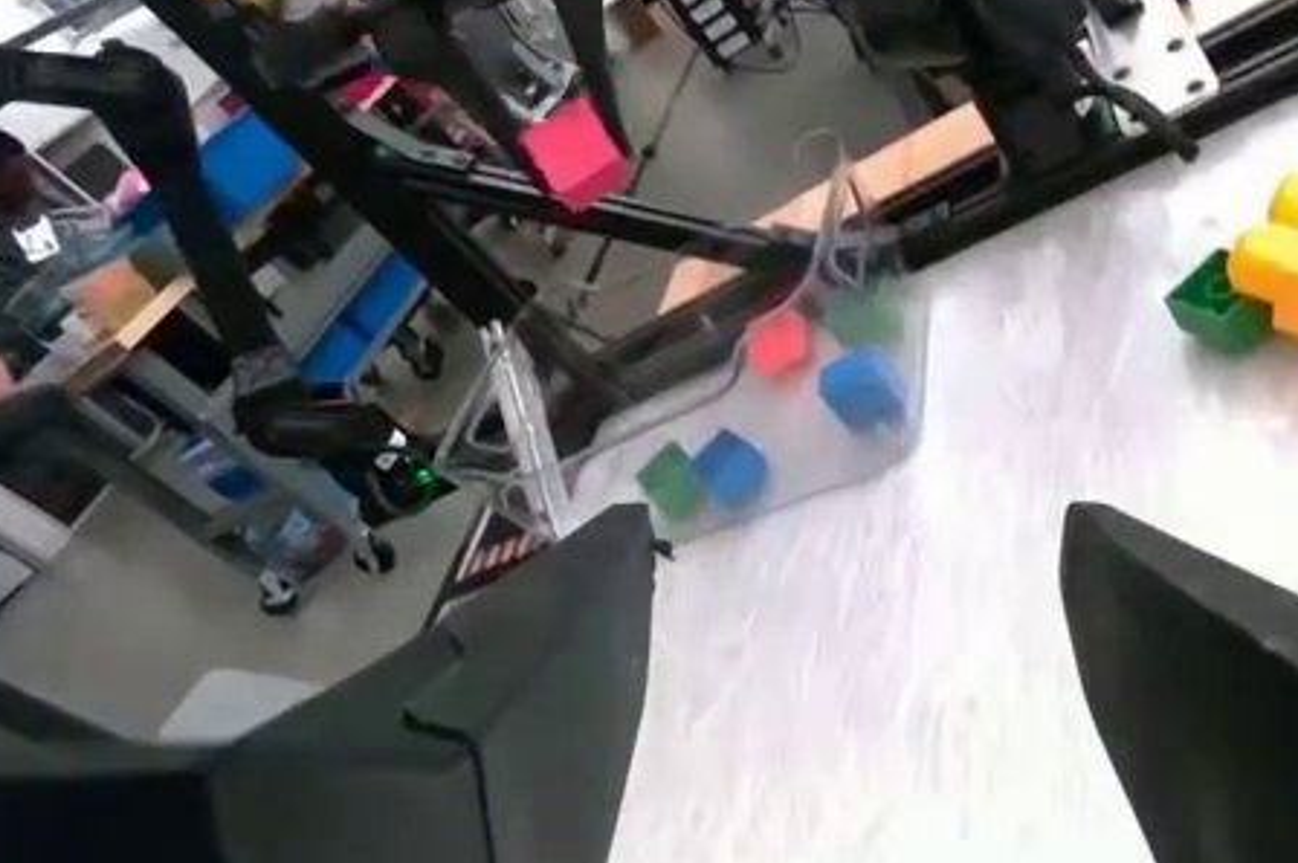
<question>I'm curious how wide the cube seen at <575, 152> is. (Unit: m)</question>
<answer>Roughly 0.029 m</answer>
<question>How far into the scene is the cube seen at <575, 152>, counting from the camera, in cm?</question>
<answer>Roughly 37.6 cm</answer>
